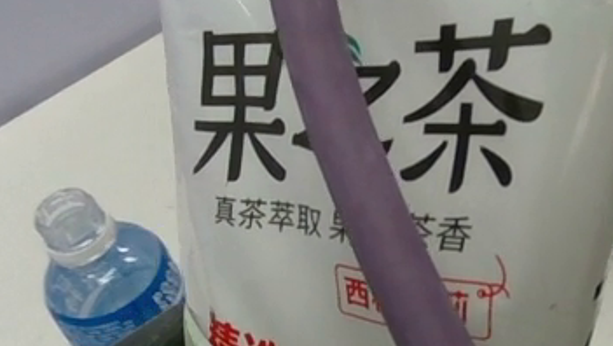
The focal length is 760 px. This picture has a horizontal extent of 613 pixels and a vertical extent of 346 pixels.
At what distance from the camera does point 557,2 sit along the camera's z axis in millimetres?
82

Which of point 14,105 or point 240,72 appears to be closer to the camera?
point 240,72

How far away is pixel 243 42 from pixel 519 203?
1.64 inches

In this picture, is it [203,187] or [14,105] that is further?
[14,105]

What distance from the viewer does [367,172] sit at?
0.086 m

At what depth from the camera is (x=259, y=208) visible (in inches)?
4.07

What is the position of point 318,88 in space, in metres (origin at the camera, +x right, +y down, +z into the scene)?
(0.002, -0.010, 0.088)

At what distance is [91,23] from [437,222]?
0.719 m

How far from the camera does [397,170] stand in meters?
0.092

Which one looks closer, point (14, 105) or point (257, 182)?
point (257, 182)

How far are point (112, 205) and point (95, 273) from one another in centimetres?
29.5

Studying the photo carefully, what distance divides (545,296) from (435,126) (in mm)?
24

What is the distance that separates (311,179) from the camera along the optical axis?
0.099m

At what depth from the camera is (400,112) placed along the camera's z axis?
0.091 metres

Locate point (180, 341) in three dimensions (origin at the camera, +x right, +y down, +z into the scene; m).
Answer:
(-0.021, 0.028, 0.128)

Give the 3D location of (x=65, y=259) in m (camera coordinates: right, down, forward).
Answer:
(-0.104, 0.039, 0.342)

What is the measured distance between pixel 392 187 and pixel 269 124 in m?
0.022

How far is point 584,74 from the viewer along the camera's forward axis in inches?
3.24

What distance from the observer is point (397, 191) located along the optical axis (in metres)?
0.087

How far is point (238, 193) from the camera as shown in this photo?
10.5cm

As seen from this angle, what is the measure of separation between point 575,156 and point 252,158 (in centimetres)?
4.2
